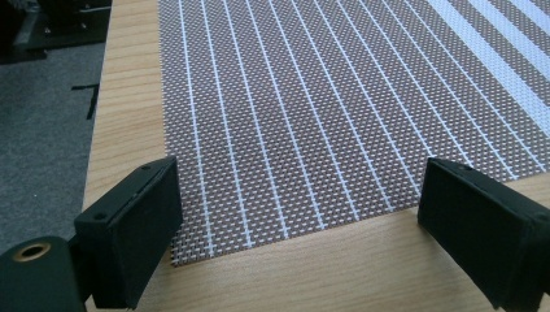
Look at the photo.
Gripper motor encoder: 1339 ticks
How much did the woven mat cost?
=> Can't tell from the photo
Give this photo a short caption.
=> Striped woven mat on a wooden table
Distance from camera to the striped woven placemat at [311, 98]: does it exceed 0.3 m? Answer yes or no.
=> No
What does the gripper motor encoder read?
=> 1339 ticks
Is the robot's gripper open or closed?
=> Open
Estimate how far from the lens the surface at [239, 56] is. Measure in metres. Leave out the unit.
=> 0.140
